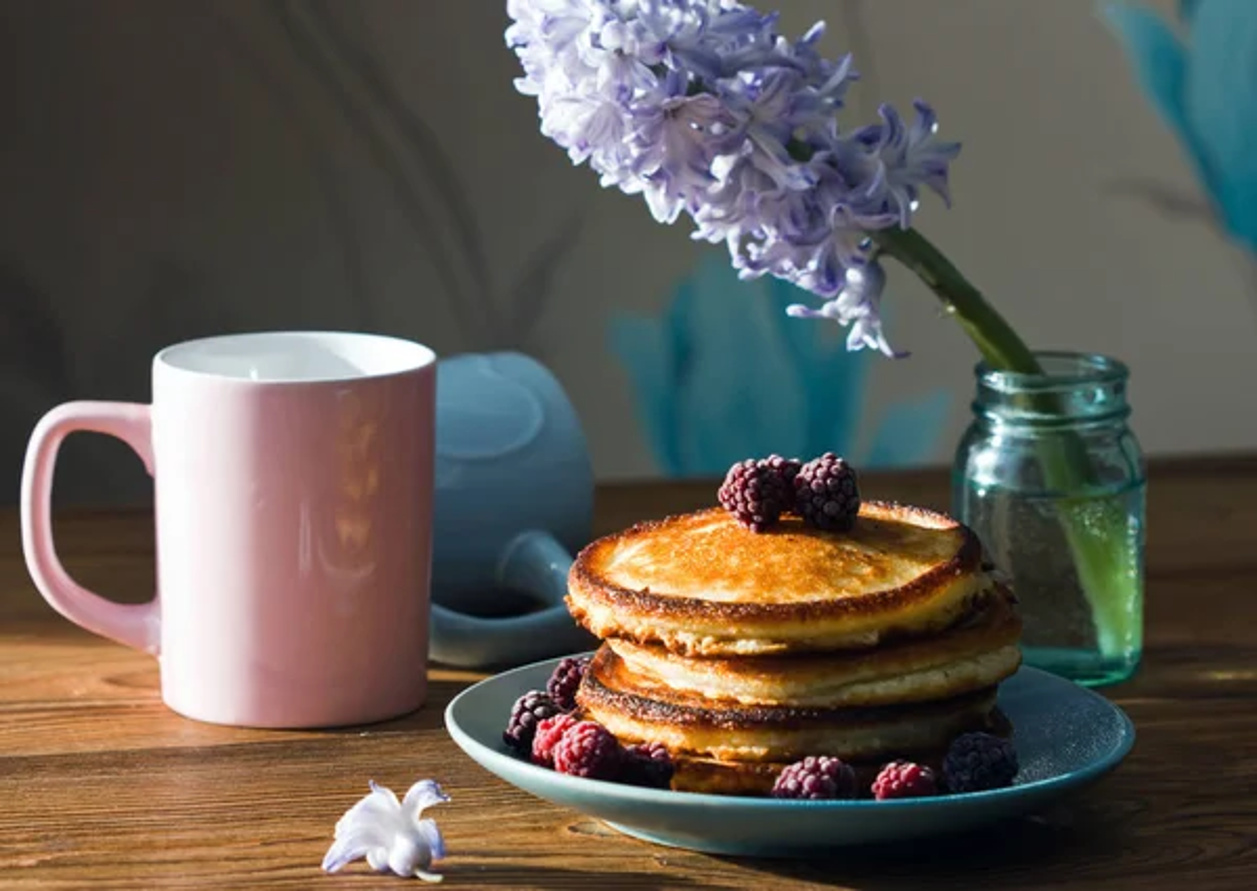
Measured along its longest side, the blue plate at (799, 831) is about 16.1cm.
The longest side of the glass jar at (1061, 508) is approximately 10.7cm.
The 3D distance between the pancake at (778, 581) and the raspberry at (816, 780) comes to 6.5cm.
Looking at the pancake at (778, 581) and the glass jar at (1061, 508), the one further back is the glass jar.
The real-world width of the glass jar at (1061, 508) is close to 5.7cm.
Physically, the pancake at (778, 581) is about 11.2cm in length.
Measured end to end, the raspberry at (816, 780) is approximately 2.0cm.
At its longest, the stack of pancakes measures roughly 10.9cm.
